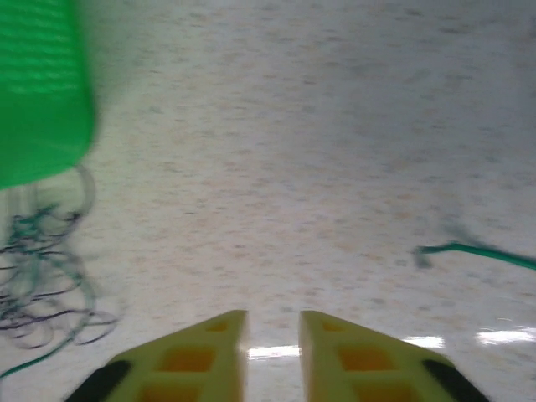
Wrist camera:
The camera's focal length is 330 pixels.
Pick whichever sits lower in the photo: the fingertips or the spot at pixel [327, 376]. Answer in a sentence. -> In the photo, the spot at pixel [327, 376] appears lower than the fingertips.
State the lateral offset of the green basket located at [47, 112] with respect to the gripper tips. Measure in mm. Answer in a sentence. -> Measured left/right from the fingertips, the green basket located at [47, 112] sits 126 millimetres left.
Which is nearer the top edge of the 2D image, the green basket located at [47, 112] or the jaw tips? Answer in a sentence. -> The green basket located at [47, 112] is closer to the top edge than the jaw tips.
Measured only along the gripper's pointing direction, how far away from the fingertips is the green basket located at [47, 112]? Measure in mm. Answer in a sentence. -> The forward offset of the green basket located at [47, 112] from the gripper's fingertips along the gripper's pointing direction is 116 millimetres.
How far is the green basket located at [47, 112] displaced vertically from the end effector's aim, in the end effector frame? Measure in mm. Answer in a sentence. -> The TCP, moving up or down in the tool frame to center on the green basket located at [47, 112], needs to go 38 millimetres up.
